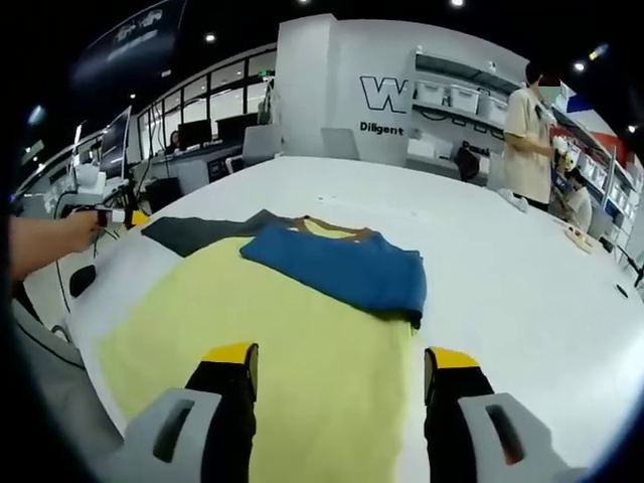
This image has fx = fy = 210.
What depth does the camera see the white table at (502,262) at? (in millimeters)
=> 321mm, roughly.
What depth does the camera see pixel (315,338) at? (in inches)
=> Depth: 7.8in.
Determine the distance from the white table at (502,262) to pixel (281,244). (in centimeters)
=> That's roughly 41.3cm.
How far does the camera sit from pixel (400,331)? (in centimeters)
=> Estimated at 19.9cm.
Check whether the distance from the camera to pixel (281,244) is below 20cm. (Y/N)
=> N
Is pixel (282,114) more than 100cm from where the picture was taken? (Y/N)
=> Y
